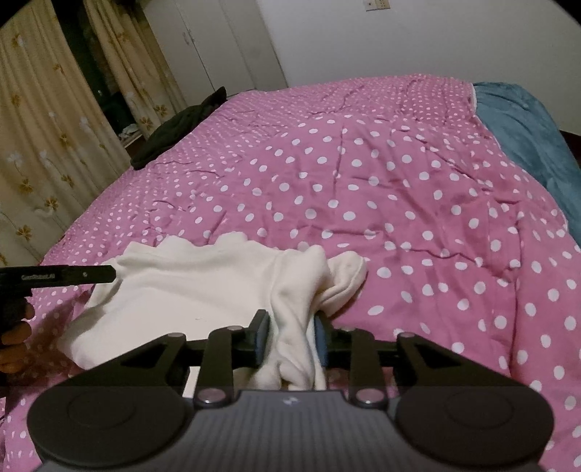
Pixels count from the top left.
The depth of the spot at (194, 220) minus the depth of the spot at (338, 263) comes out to thirteen centimetres.
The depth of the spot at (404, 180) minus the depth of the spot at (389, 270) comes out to five centimetres.
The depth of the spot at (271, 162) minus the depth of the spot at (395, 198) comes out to six centimetres.
